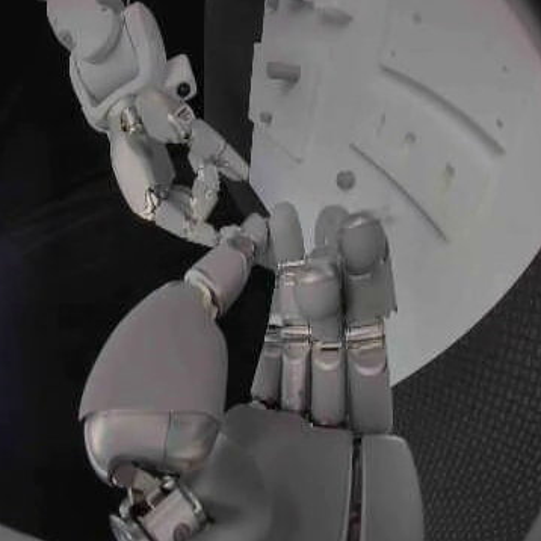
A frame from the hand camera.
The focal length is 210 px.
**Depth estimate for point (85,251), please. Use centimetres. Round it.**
Roughly 81 cm.

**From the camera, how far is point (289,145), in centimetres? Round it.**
Around 26 cm.

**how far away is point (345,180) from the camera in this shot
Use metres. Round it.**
It's about 0.19 m away.

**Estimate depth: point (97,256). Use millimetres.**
It's 801 mm away.

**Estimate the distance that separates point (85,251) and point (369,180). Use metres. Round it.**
Somewhere around 1.22 m.

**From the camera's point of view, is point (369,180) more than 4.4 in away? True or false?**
true

